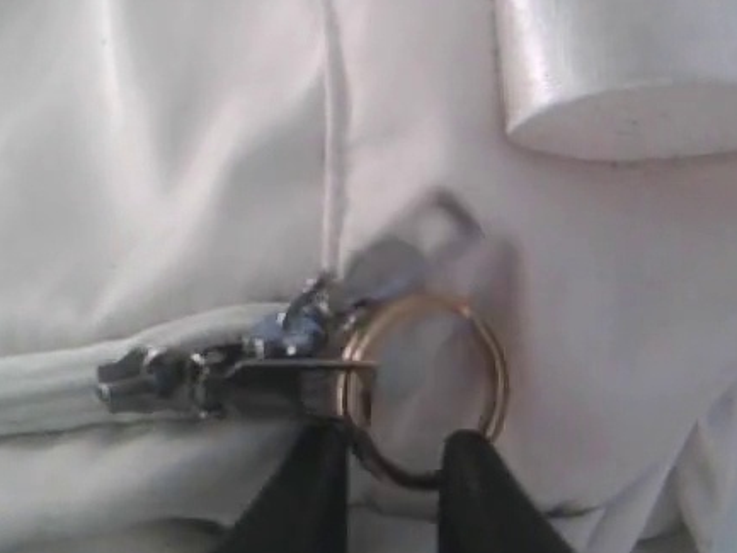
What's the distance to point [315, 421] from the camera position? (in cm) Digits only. 11.9
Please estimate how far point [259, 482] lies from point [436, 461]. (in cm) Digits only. 2.8
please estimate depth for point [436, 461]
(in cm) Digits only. 13.1
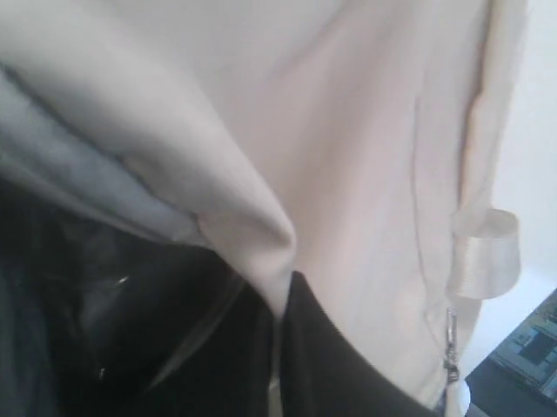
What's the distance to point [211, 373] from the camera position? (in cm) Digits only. 7.0
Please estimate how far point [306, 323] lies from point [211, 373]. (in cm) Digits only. 2.5
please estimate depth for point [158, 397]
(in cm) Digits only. 6.2
